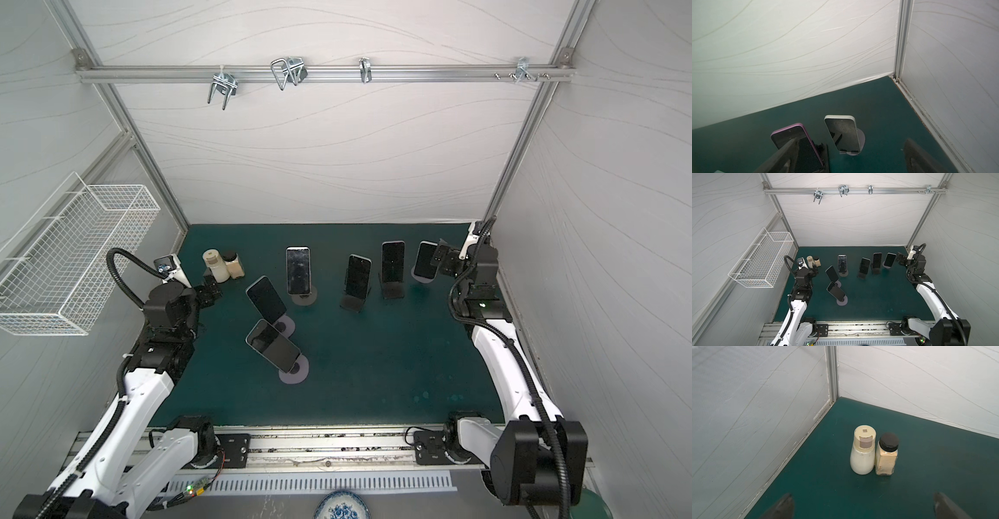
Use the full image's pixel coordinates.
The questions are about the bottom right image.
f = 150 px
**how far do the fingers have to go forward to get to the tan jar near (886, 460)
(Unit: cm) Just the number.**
20.2

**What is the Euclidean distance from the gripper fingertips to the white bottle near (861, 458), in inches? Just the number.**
10.1

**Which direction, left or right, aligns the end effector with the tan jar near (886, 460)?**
right

